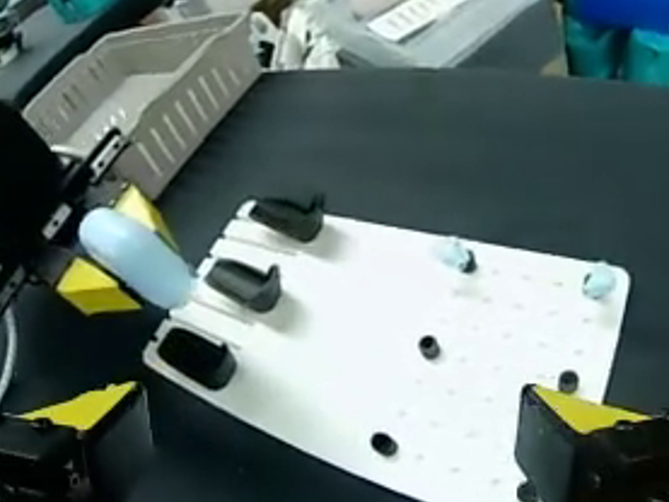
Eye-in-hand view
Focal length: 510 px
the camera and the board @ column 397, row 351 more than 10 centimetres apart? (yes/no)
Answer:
yes
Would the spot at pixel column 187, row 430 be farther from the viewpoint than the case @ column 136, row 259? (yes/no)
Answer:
yes
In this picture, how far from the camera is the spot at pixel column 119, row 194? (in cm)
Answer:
23.3 centimetres
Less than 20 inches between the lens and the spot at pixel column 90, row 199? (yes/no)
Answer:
yes
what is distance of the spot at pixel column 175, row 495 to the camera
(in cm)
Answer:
28.7 centimetres
